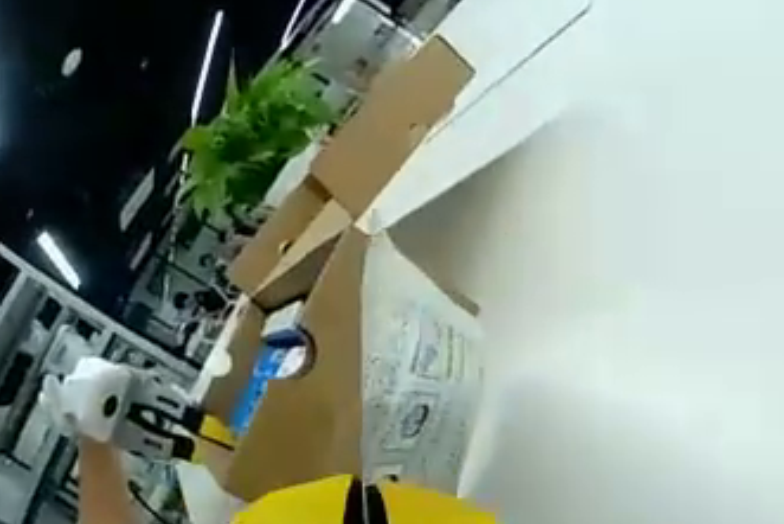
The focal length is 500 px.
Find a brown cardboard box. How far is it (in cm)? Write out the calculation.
Location: (413, 93)
Edge pixels: (322, 147), (378, 194)
Size in pixels = sqrt((378 - 322)^2 + (194 - 147)^2) = 73 px
Real size ≈ 3.9 cm
Distance = focal length * real size / size in pixels = 500 * 3.9 / 73 = 26.7 cm
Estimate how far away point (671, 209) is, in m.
0.175
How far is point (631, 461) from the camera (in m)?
0.134
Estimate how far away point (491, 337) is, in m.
0.255
